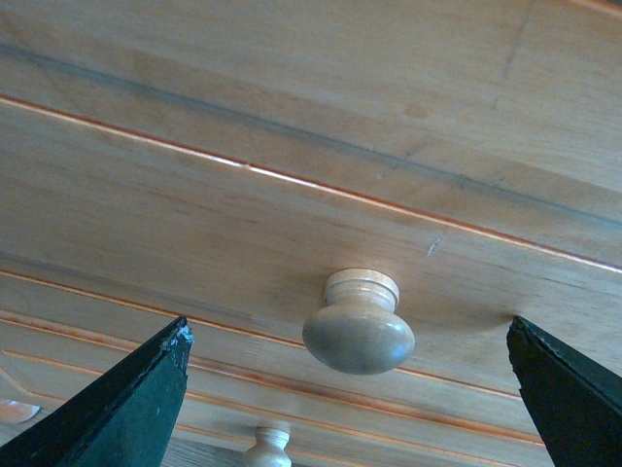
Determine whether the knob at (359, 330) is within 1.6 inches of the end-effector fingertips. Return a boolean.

true

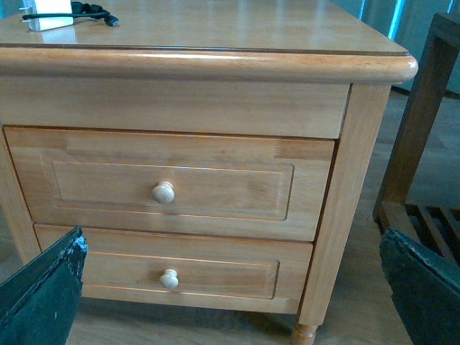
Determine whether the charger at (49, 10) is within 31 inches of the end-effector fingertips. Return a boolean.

true

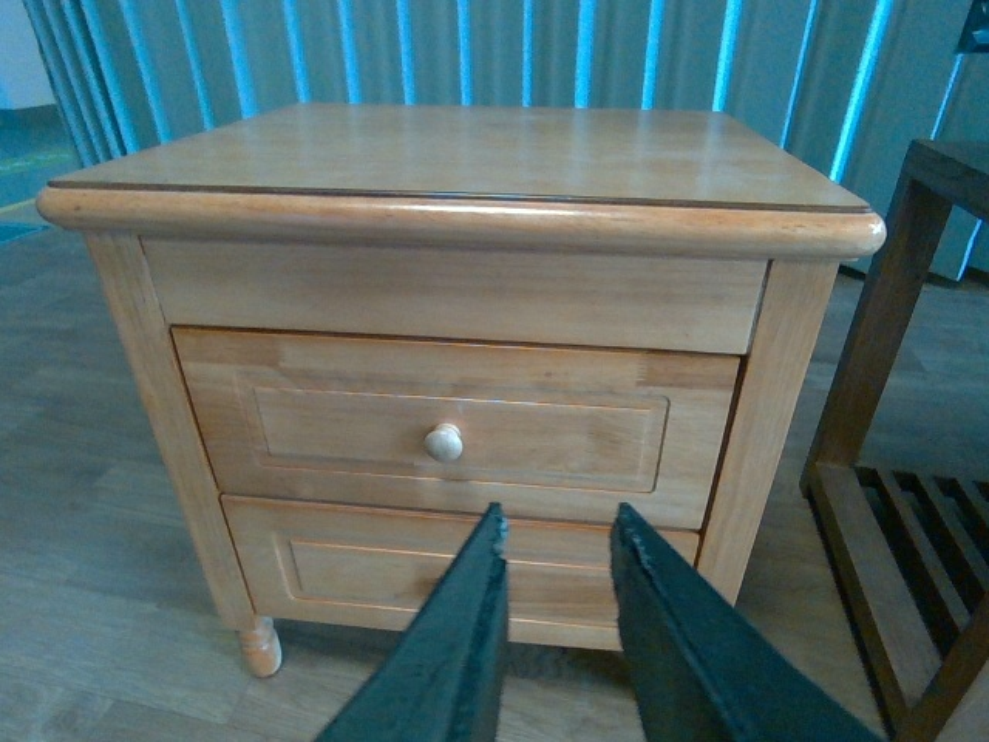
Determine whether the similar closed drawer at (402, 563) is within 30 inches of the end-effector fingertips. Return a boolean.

true

